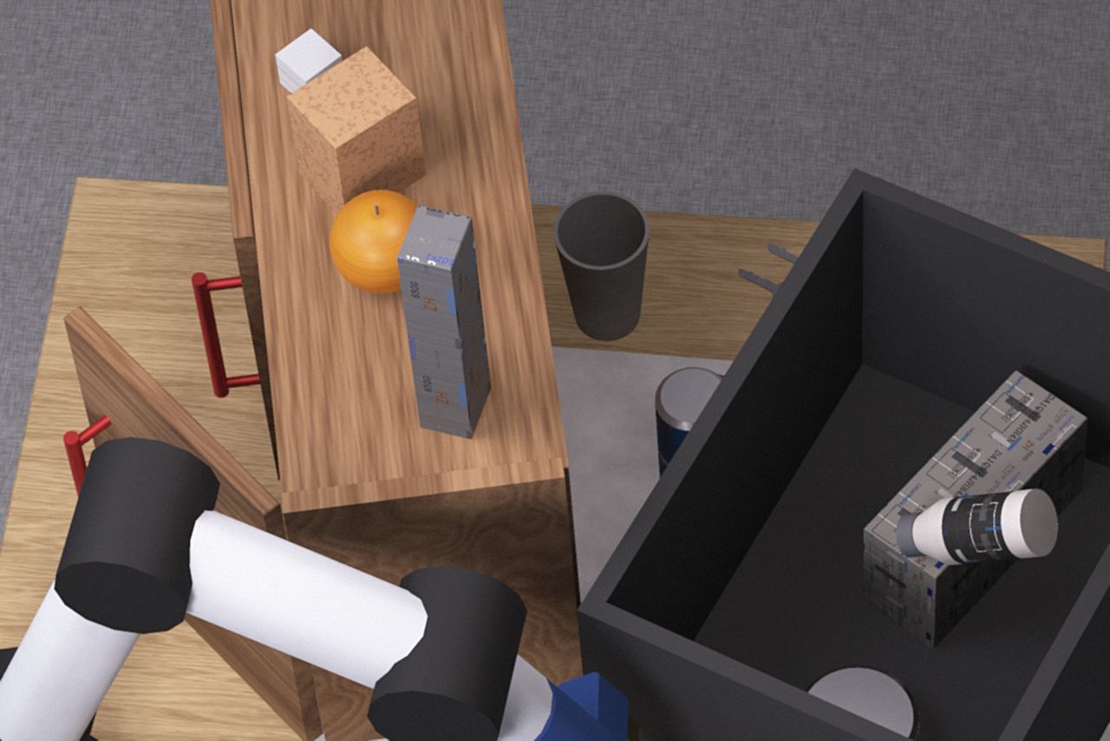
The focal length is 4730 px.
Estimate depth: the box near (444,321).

About 3.0m.

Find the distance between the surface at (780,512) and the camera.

About 3.4m.

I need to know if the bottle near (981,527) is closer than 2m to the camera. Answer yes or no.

No.

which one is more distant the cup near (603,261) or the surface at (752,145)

The surface at (752,145).

